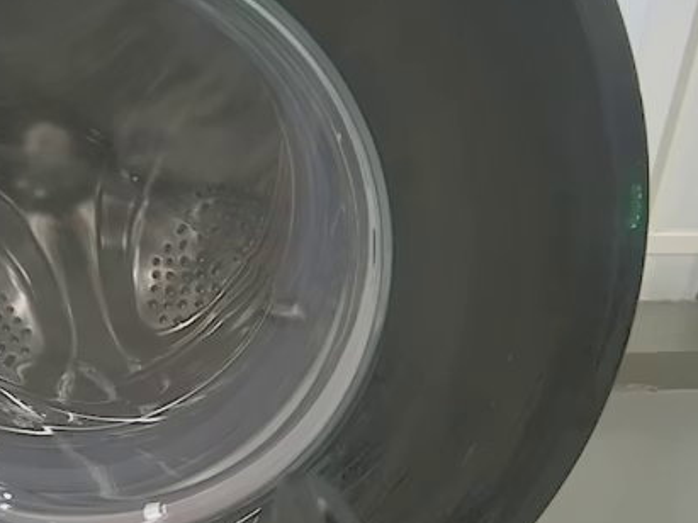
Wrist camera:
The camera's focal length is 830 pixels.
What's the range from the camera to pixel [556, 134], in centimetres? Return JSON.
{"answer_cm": 45.2}
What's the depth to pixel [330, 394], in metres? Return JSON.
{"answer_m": 0.507}
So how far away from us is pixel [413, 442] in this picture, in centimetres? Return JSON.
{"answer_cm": 50.3}
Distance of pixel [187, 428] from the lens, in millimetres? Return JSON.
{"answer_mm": 502}
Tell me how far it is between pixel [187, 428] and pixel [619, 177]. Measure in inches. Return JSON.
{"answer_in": 10.4}
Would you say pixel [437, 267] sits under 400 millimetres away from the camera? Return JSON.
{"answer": false}
